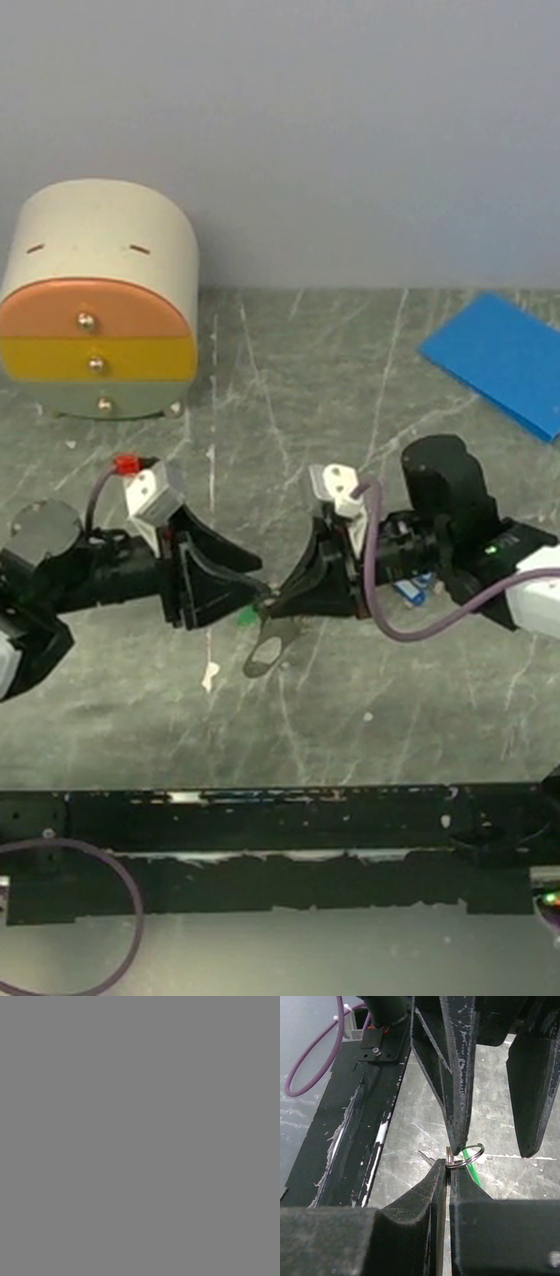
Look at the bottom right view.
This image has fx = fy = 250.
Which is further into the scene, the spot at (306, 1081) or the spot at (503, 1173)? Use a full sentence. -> Between the spot at (306, 1081) and the spot at (503, 1173), the object deeper in the scene is the spot at (306, 1081).
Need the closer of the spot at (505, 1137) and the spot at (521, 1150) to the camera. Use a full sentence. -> Between the spot at (505, 1137) and the spot at (521, 1150), the one closer to the camera is the spot at (521, 1150).
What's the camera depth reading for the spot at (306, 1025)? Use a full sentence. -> The z-distance from the camera to the spot at (306, 1025) is 51.3 cm.
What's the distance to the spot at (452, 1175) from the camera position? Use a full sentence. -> The depth of the spot at (452, 1175) is 11.8 cm.
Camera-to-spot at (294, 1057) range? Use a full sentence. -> From where the picture was taken, the spot at (294, 1057) is about 47.7 cm away.
